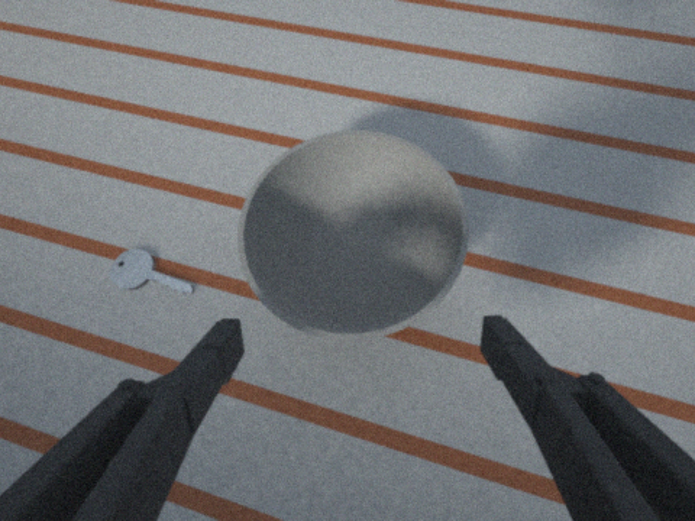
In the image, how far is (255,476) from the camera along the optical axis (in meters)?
0.183

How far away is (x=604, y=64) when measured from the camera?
0.834 feet

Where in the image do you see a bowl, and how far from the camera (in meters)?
[352,235], 0.220 meters

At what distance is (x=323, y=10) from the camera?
11.69 inches

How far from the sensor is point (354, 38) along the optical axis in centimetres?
28.3

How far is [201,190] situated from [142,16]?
0.621 ft

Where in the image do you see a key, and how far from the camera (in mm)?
(142, 272), 224 mm

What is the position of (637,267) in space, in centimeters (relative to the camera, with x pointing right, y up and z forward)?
(17.2, -0.4, 20.1)

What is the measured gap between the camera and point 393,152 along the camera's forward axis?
20.0 cm

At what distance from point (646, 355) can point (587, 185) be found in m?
0.107

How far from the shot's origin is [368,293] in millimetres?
206

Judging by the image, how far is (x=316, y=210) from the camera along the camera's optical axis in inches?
8.74

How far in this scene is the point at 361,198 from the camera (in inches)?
8.80

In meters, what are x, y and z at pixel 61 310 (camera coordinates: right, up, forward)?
(-0.172, -0.030, 0.224)

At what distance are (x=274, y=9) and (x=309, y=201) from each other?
198 mm

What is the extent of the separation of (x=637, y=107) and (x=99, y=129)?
1.274ft
